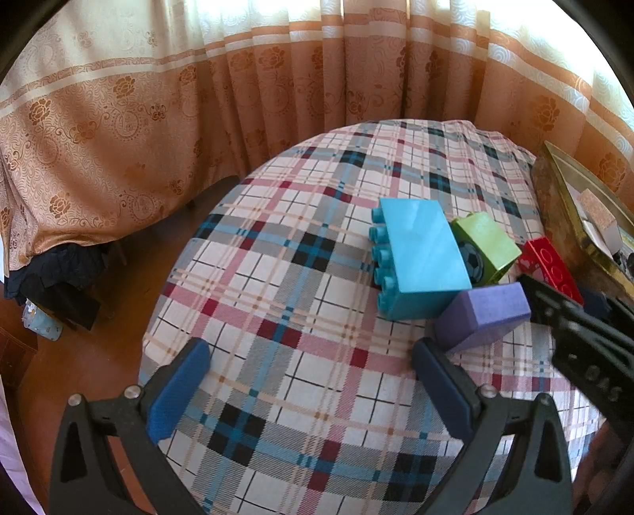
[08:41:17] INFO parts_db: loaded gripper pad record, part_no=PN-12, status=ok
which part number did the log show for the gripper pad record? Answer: The log shows part number PN-12.
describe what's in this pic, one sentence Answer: A gripper reaches over a round table with a plaid cloth holding a few colourful toy blocks and a tray of items, with peach patterned curtains behind.
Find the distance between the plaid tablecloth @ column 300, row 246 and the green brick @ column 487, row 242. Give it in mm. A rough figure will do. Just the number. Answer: 111
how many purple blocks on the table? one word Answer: One
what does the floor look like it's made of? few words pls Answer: Brown wood or wood-look laminate
